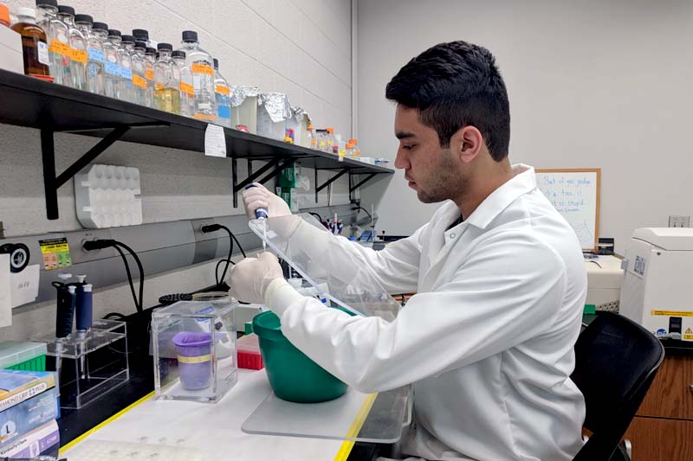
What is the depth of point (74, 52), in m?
0.874
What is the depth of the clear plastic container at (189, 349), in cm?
101.9
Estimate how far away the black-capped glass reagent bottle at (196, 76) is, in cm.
122.2
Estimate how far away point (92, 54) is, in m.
0.928
